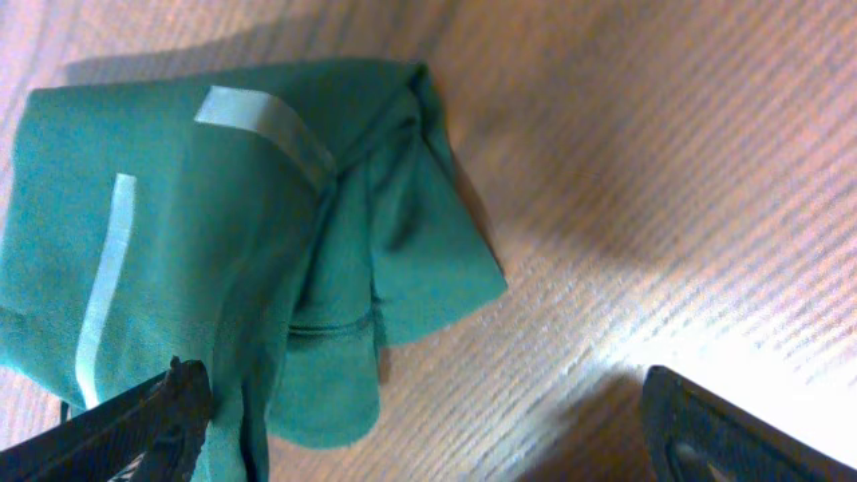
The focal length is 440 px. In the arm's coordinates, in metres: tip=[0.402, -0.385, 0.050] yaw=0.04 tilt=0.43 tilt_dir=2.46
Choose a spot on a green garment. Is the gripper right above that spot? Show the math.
Green garment: at (335, 261)
Where the gripper would land: (479, 319)
Gap right in the picture ≈ -0.037 m
Gap up in the picture ≈ 0.023 m
Picture right, in the arm's axes = (cos(yaw), sin(yaw)) = (cos(0.04), sin(0.04)) = (0.999, 0.040)
Picture up, in the arm's axes = (-sin(yaw), cos(yaw)) = (-0.040, 0.999)
Move = gap right · picture right + gap up · picture up = -0.037 · (0.999, 0.040) + 0.023 · (-0.040, 0.999) = (-0.038, 0.021) m
Goal = tip + move = (0.402, -0.385) + (-0.038, 0.021) = (0.364, -0.364) m
Distance to move = √((-0.038)² + 0.021²) = 0.043 m
Lined up (within 0.02 m)? 0.043 ≥ 0.02, so no
